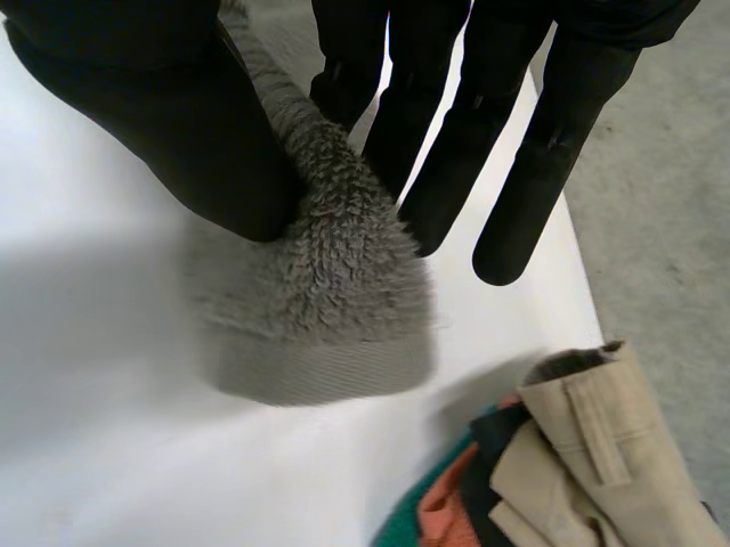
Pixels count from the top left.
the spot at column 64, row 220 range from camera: 231 millimeters
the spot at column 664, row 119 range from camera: 556 millimeters
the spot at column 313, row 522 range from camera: 282 millimeters
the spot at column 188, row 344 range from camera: 256 millimeters
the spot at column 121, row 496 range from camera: 224 millimeters
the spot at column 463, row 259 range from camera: 433 millimeters
